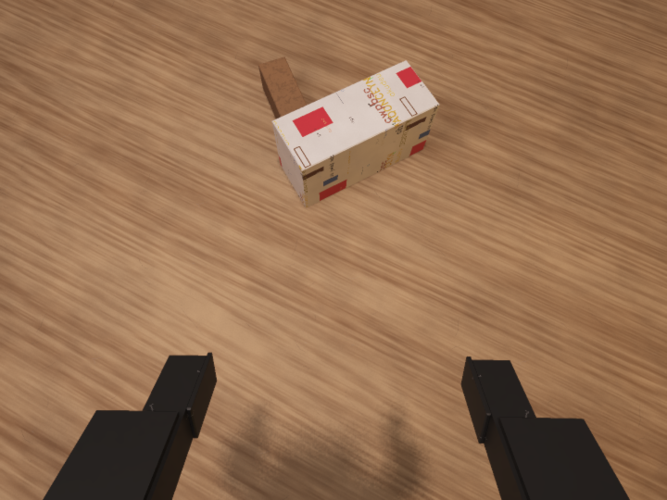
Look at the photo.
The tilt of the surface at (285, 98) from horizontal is 0 degrees.
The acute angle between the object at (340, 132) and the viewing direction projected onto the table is 58 degrees.
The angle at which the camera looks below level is 71 degrees.
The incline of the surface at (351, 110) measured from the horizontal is 0 degrees.
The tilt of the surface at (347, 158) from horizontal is 90 degrees.
